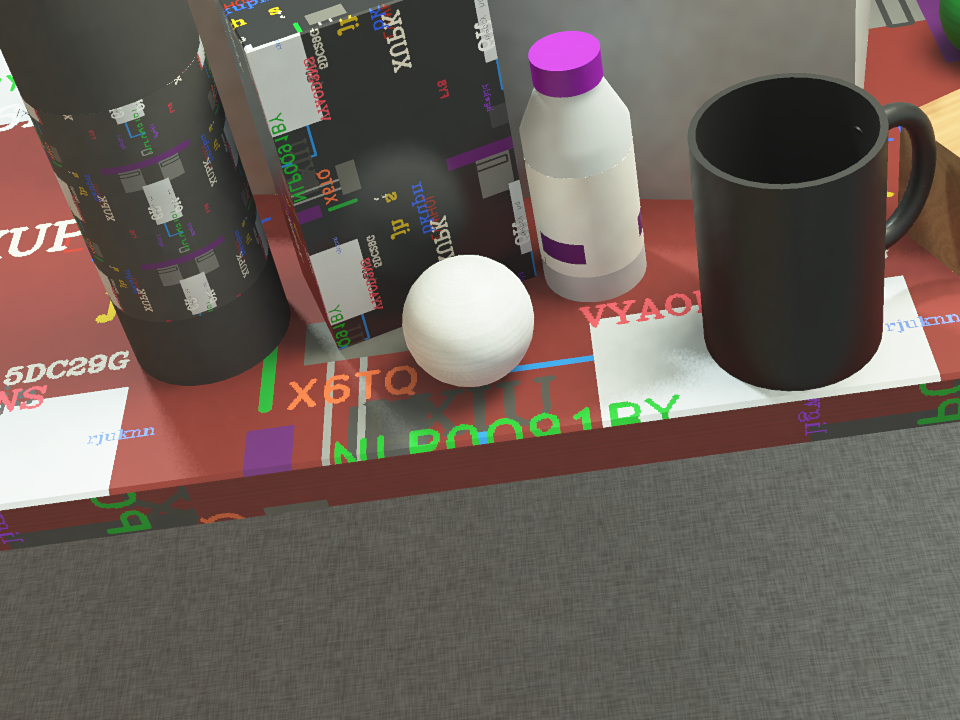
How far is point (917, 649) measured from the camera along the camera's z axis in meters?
1.499

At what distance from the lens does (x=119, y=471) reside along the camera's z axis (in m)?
0.655

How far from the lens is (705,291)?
0.622 m

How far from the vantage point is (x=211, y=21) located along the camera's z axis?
717mm

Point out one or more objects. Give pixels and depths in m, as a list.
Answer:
- mug [798, 239]: 0.568 m

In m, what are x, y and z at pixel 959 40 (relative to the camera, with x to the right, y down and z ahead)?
(0.240, -0.160, 0.751)

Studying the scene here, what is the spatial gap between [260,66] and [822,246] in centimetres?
22.8

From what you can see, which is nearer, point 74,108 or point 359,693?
point 74,108

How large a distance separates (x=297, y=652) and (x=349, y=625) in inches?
2.47

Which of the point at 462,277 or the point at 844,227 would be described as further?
the point at 462,277

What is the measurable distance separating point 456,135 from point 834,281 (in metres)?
0.171

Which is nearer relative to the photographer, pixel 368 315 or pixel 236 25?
pixel 236 25

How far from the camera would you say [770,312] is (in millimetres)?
597

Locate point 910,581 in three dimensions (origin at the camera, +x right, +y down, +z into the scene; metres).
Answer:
(0.447, 0.230, 1.559)

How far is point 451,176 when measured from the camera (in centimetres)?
65.1

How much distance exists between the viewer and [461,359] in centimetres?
62.3

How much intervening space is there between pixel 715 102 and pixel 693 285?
0.351 feet

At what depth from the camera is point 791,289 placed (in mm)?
586
